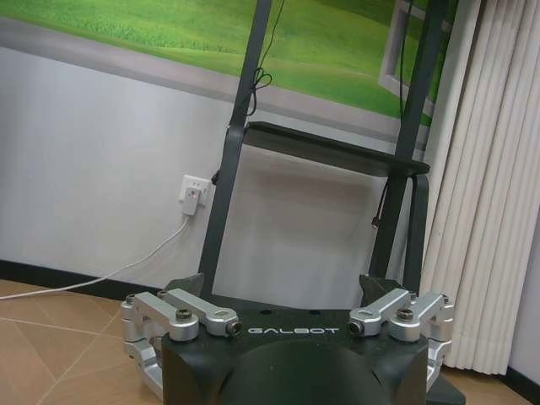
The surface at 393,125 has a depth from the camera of 1115 millimetres.
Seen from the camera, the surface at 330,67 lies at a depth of 1080 millimetres.
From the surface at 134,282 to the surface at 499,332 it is 1162 millimetres.
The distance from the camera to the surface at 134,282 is 1045 millimetres.
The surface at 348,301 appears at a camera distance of 1131 millimetres.
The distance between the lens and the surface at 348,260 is 1124 millimetres.
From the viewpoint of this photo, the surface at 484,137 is 1002 millimetres away.
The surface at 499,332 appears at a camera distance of 1023 millimetres.
